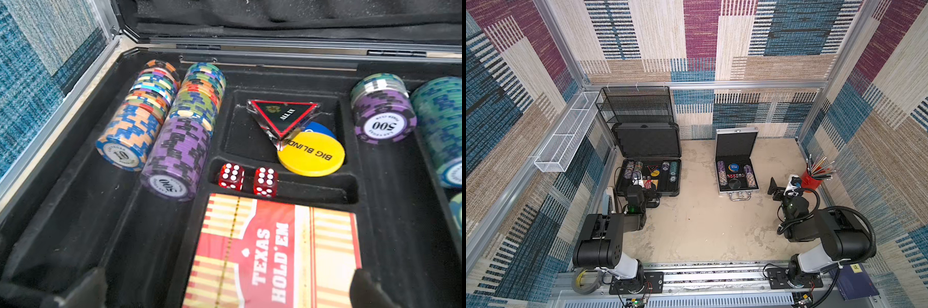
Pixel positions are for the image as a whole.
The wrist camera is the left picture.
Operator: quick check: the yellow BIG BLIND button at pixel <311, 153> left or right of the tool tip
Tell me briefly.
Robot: Looks like right.
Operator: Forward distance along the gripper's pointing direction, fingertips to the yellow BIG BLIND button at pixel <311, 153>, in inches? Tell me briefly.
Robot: About 3.7 inches along the axis.
